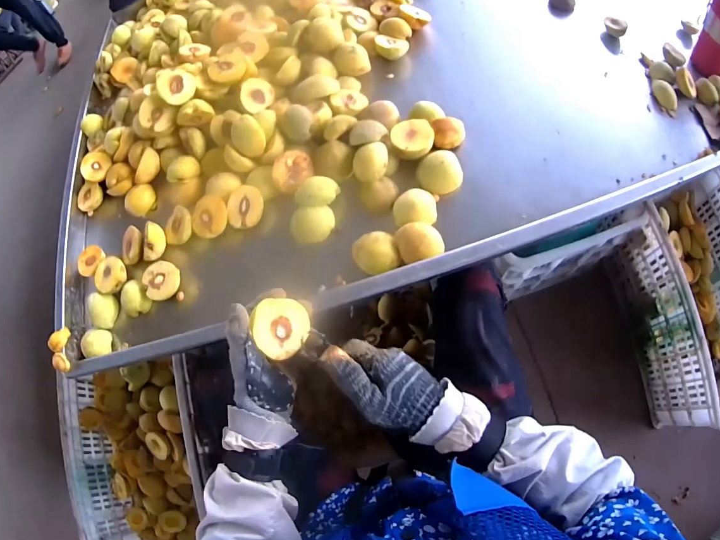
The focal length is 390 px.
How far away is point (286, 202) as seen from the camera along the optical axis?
571 mm

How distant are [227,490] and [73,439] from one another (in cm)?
61.3

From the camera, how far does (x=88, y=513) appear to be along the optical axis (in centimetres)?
56.5

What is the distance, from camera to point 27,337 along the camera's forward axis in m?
1.024

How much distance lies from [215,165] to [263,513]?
0.521m

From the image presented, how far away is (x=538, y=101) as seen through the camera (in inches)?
22.08

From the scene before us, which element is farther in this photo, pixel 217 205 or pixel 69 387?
pixel 69 387

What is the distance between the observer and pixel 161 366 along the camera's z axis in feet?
2.257

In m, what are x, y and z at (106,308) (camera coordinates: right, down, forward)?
(-0.402, 0.066, 0.526)

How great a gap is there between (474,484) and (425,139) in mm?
428

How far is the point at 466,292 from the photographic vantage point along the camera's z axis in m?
0.454

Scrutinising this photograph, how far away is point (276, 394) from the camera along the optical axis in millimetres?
351

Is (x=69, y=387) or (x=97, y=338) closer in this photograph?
(x=97, y=338)

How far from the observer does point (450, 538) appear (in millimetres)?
274

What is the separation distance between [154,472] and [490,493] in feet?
2.312

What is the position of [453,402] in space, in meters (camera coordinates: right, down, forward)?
(0.084, 0.114, 0.319)

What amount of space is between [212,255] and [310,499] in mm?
382

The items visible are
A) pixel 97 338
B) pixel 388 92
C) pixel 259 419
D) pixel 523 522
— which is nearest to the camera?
pixel 523 522

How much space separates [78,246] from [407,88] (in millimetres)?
658

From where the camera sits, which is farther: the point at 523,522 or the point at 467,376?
the point at 467,376

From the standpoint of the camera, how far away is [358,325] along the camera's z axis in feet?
2.209

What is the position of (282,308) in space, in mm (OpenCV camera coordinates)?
(-77, 39, 383)

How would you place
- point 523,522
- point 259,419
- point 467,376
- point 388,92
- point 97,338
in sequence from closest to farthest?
point 523,522 < point 259,419 < point 467,376 < point 97,338 < point 388,92
